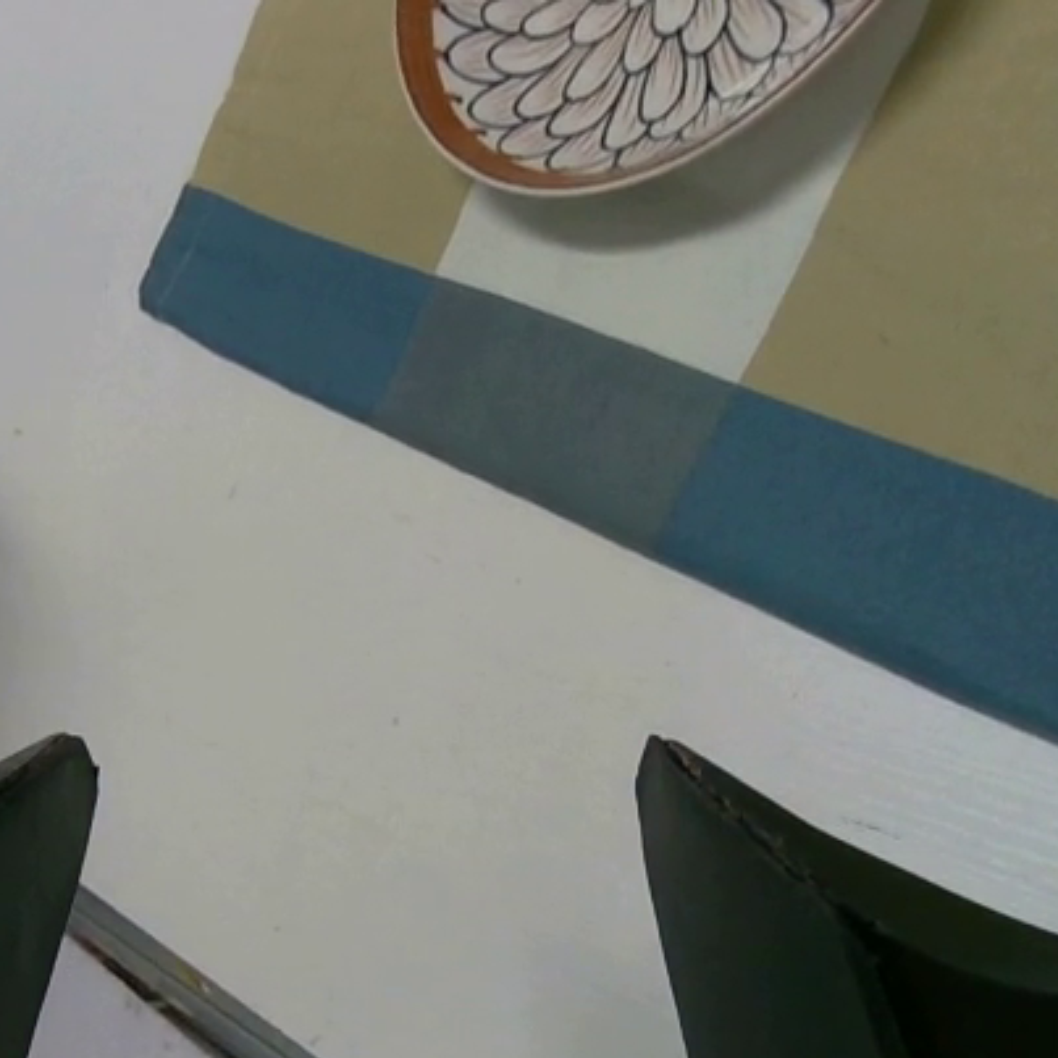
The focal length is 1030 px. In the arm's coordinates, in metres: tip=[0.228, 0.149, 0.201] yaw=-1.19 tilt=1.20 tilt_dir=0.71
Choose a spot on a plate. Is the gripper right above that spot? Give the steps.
Plate: pixel (618, 80)
Where the gripper would land: (798, 807)
Error right in the picture ≈ -0.041 m
Error up in the picture ≈ 0.249 m
Picture right, in the arm's axes = (cos(yaw), sin(yaw)) = (cos(-1.19), sin(-1.19)) = (0.372, -0.928)
Picture up, in the arm's axes = (-sin(yaw), cos(yaw)) = (0.928, 0.372)
Move = error right × picture right + error up × picture up = -0.041 × (0.372, -0.928) + 0.249 × (0.928, 0.372) = (0.216, 0.131) m
Target = tip + move = (0.228, 0.149) + (0.216, 0.131) = (0.444, 0.280) m
Length of the move = √(0.216² + 0.131²) = 0.253 m
Lined up (within 0.02 m)? 0.253 ≥ 0.02, so no
